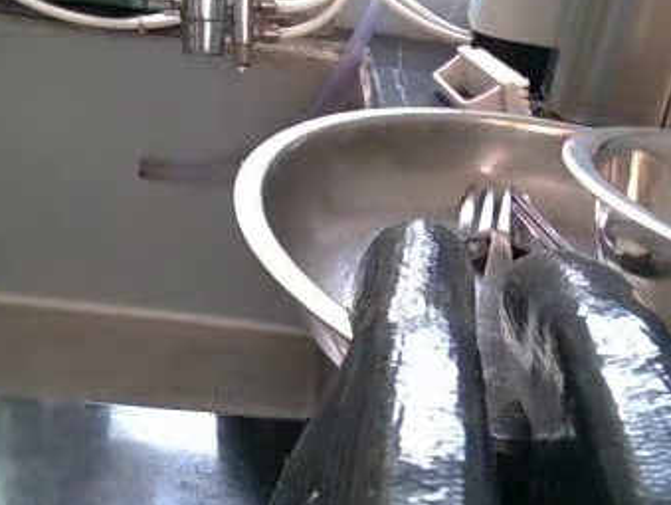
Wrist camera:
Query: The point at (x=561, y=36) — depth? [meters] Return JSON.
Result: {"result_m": 0.397}
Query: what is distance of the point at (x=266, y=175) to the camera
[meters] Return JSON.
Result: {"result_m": 0.174}
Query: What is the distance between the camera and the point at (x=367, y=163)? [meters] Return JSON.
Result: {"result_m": 0.221}
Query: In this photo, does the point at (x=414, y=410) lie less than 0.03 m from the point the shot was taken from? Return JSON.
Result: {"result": false}
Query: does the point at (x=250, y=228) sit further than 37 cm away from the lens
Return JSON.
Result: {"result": false}
